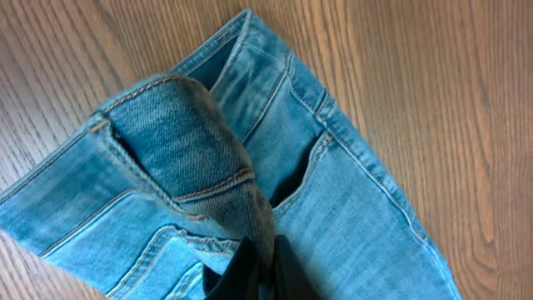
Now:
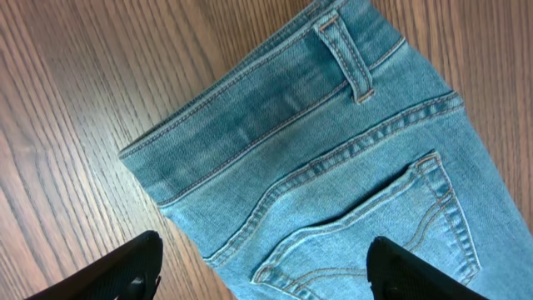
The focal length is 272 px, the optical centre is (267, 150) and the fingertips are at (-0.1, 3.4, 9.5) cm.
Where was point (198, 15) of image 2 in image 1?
[106, 33]
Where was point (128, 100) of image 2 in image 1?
[28, 120]
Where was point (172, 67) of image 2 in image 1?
[80, 85]
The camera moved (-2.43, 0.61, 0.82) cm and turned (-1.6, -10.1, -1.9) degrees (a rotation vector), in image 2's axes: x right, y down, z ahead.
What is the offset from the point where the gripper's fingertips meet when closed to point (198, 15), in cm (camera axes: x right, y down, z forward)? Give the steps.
Match in image 1: (106, 33)
Lens distortion: small
Without the rotation = (106, 33) rotated by (1.6, 10.1, 1.9) degrees = (167, 30)
Shift in x = 167 - 198 = -31 px
Pixels from centre = 167 - 267 = -100 px
Depth = (focal length * move right - pixels from centre * move ahead) / shift = (272 * (-2.43) - (-100) * 0.82) / (-31) = (-660.96 - (-82)) / (-31) = -578.96 / (-31) = 18.7 cm
Right of the camera = (x - centre x) * depth / focal length = (198 - 267) * 18.7 / 272 = -4.7 cm
Down from the camera = (y - centre y) * depth / focal length = (15 - 150) * 18.7 / 272 = -9.3 cm
From the fingertips = (right, down, depth) - fingertips = (-4.7, -9.3, 18.7) - (-0.1, 3.4, 9.5) = (-4.6, -12.7, 9.2) cm
If I closed now, would that point be between the fingertips? no
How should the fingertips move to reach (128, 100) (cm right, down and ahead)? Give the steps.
Match in image 1: (28, 120)
Lens distortion: small, but the point shifts too little to triangulate reliably
Estimated depth: about 19.4 cm
Right of the camera = (x - centre x) * depth / focal length = (128 - 267) * 19.4 / 272 = -9.9 cm
Down from the camera = (y - centre y) * depth / focal length = (100 - 150) * 19.4 / 272 = -3.6 cm
From the fingertips = (right, down, depth) - fingertips = (-9.9, -3.6, 19.4) - (-0.1, 3.4, 9.5) = (-9.8, -7.0, 9.9) cm
If I closed now, would that point be between the fingertips? no
